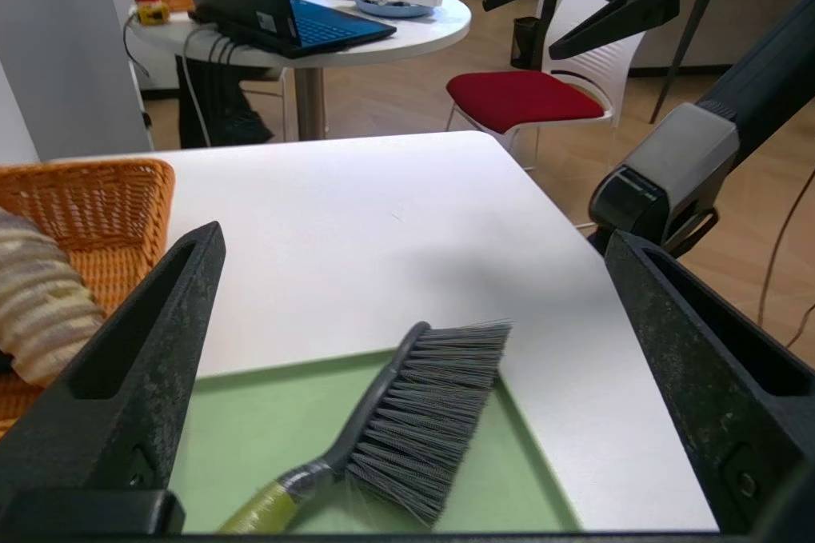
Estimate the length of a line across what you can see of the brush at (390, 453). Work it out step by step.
Physical size: about 7.4 cm
Edges: (350, 415), (444, 504)
Size in the image = sqrt((444 - 350)^2 + (504 - 415)^2) = 129 px
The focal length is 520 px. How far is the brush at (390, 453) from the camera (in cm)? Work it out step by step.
Depth = focal length * physical size / size in the image = 520 * 7.4 / 129 = 29.8 cm
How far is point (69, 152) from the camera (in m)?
0.941
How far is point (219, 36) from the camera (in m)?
0.967
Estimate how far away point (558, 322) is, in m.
0.442
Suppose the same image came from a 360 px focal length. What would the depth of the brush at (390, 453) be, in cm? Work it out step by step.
Depth = focal length * physical size / size in the image = 360 * 7.4 / 129 = 20.7 cm
